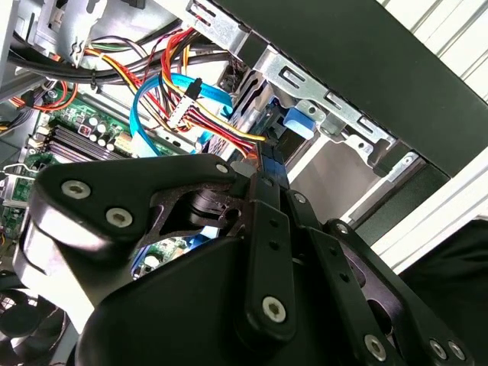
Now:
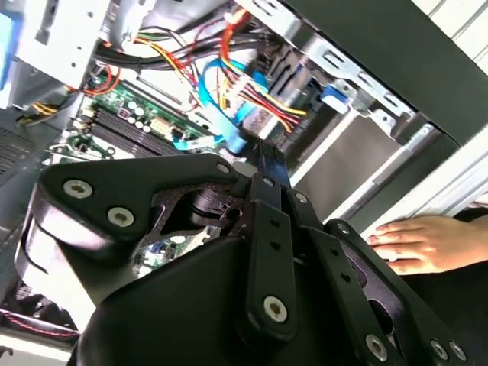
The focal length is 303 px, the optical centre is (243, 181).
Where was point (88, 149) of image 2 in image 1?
hidden
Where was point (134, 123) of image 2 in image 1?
[97, 141]
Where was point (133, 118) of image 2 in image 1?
[95, 136]
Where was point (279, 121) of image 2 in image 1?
[236, 148]
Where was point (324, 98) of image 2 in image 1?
[286, 122]
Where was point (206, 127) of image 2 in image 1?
[177, 144]
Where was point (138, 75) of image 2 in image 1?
[100, 88]
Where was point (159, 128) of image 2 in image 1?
[124, 146]
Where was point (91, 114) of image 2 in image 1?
[46, 132]
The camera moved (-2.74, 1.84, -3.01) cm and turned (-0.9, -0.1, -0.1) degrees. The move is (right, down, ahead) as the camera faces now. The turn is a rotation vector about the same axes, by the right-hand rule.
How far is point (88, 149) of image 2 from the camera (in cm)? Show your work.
In image 1: hidden, so can't triangulate
Depth: about 36.0 cm
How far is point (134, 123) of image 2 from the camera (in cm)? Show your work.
In image 1: (97, 141)
Lens distortion: small
With the camera's turn undone = (97, 141) rotated by (0.9, 0.1, 0.1) degrees = (97, 136)
Shift in x = 97 - 134 = -37 px
Pixels from centre = 97 - 243 = -146 px
Depth = (focal length * move right - pixels from centre * move ahead) / shift = (303 * (-2.74) - (-146) * (-3.01)) / (-37) = (-830.22 - 439.46) / (-37) = -1269.68 / (-37) = 34.3 cm
